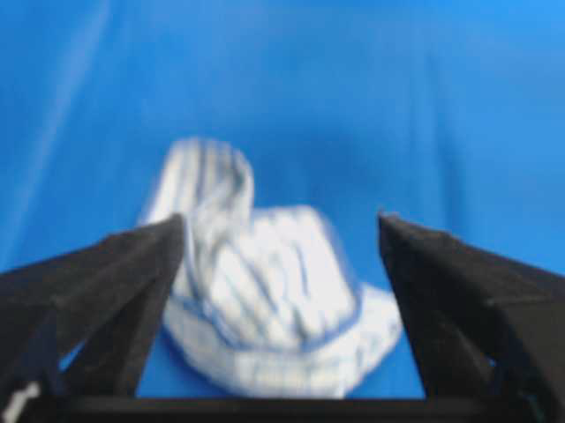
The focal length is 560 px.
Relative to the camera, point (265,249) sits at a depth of 32 centimeters.
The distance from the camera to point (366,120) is 43 centimeters.
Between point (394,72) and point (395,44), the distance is 4 centimeters.
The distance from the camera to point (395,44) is 48 centimeters.
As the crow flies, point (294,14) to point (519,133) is 22 centimeters.
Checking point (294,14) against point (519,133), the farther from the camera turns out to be point (294,14).
